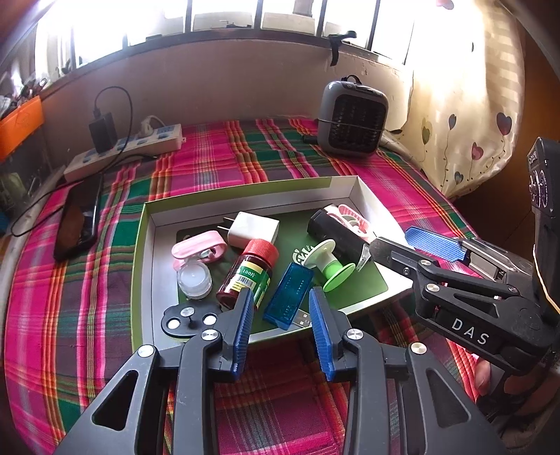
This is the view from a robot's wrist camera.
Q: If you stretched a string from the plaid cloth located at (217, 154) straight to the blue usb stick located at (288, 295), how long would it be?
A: Around 256 mm
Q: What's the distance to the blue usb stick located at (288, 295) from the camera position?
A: Around 159 mm
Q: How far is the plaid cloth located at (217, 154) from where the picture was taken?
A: Around 313 mm
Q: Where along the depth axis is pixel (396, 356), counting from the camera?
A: Around 65 mm
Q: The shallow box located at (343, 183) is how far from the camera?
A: Around 242 mm
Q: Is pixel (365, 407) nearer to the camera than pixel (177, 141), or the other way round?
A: Pixel (365, 407)
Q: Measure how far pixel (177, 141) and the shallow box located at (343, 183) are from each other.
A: Around 275 mm
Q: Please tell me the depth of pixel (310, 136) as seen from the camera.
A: Around 377 mm
